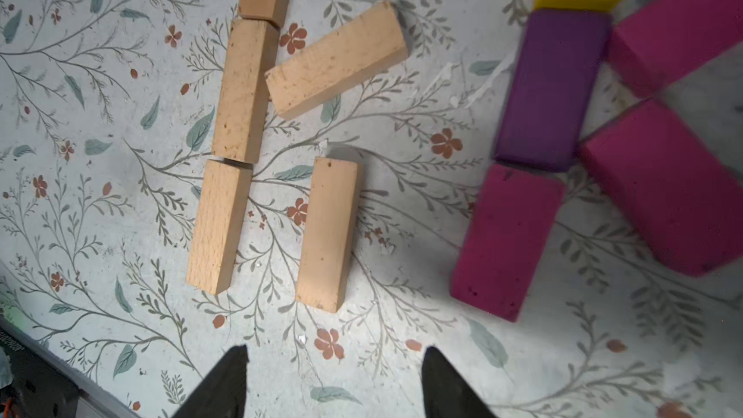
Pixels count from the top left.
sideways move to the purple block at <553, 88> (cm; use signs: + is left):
-8.9
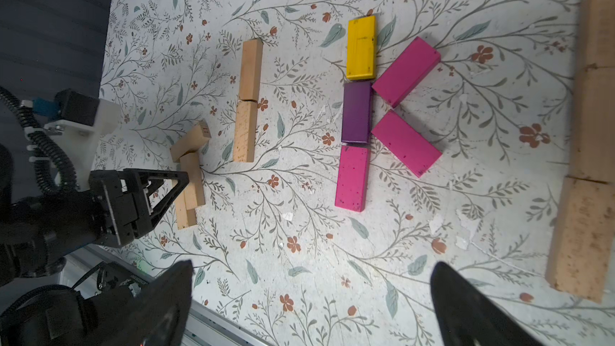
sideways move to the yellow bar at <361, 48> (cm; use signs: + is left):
-4.8
